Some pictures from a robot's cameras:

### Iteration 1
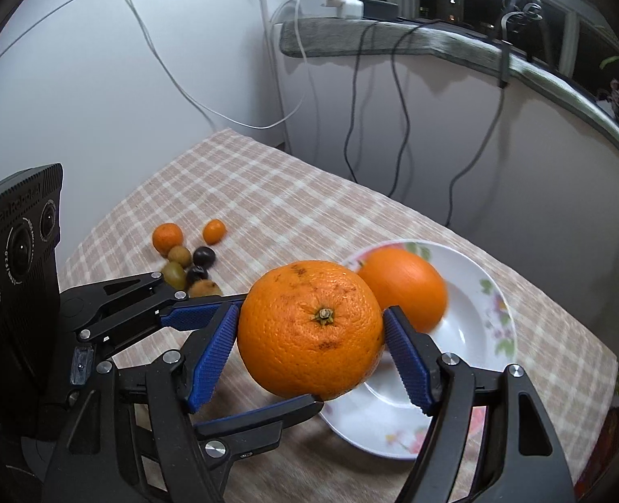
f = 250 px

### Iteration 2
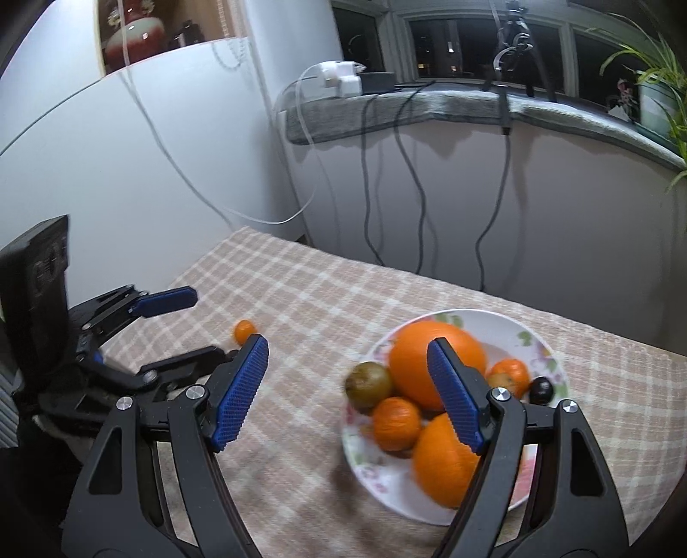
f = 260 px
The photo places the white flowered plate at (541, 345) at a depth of 17.1 cm.
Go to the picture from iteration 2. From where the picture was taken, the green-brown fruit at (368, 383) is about 16.3 cm away.
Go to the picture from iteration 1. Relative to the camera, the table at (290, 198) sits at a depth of 30.1 cm.
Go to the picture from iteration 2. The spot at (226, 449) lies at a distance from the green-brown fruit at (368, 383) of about 15.3 cm.
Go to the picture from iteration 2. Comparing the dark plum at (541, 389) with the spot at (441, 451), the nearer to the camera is the spot at (441, 451).
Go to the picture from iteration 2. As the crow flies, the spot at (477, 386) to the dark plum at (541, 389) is 12.4 cm.
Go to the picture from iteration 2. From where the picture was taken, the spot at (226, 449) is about 18.2 cm away.
